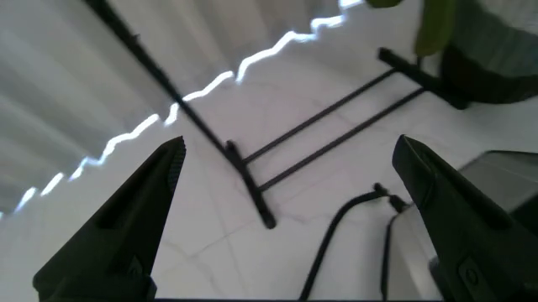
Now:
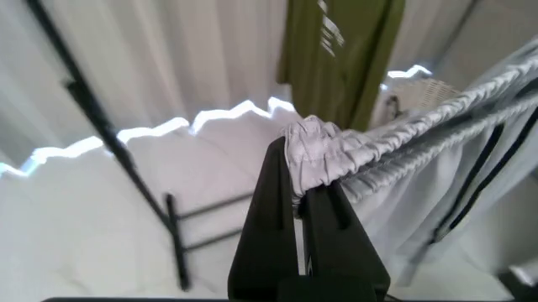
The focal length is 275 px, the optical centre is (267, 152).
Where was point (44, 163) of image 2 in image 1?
[113, 149]
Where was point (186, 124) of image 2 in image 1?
[230, 75]
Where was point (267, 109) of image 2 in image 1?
[311, 31]
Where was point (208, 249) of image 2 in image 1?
[286, 183]
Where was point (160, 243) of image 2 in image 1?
[234, 189]
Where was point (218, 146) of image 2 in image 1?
[269, 84]
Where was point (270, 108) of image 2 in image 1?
[313, 30]
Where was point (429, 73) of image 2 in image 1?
out of view
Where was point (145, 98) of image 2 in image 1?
[182, 57]
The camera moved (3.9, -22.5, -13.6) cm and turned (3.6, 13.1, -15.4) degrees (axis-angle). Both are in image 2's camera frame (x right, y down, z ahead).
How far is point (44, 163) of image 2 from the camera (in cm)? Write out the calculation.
Match in image 1: (113, 149)
Lens distortion: small
Without the rotation = (113, 149) rotated by (-3.6, -13.1, 15.4) degrees = (24, 110)
Parallax in y = 110 − 163 = -53 px
Pixels from centre = 110 − 152 = -42 px
Depth = (focal length × move down − pixels from centre × move ahead) ÷ parallax = (275 × (-22.5) − (-42) × (-13.6)) ÷ (-53) = (-6187.5 − 571.2) ÷ (-53) = -6758.7 ÷ (-53) = 127.5 cm
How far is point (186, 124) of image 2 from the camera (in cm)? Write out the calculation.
Match in image 1: (230, 75)
Lens distortion: small
Without the rotation = (230, 75) rotated by (-3.6, -13.1, 15.4) degrees = (186, 74)
Parallax in y = 74 − 124 = -50 px
Pixels from centre = 74 − 152 = -78 px
Depth = (focal length × move down − pixels from centre × move ahead) ÷ parallax = (275 × (-22.5) − (-78) × (-13.6)) ÷ (-50) = (-6187.5 − 1060.8) ÷ (-50) = -7248.3 ÷ (-50) = 145.0 cm
